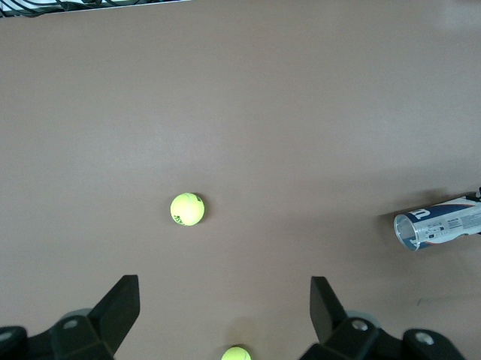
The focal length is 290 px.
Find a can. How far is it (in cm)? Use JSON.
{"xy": [440, 225], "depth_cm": 55.5}
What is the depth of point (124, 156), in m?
0.637
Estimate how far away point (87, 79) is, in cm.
62.7
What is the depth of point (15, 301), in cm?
67.0
